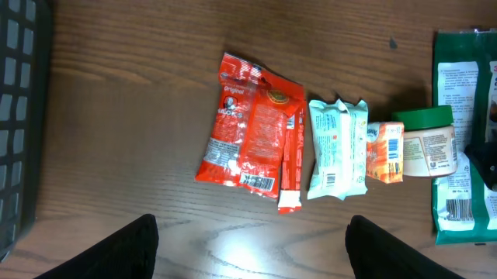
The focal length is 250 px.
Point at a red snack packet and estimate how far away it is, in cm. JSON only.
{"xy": [248, 132], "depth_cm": 30.7}
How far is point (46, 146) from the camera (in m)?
0.324
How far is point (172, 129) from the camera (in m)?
0.335
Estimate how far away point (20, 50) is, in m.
0.258
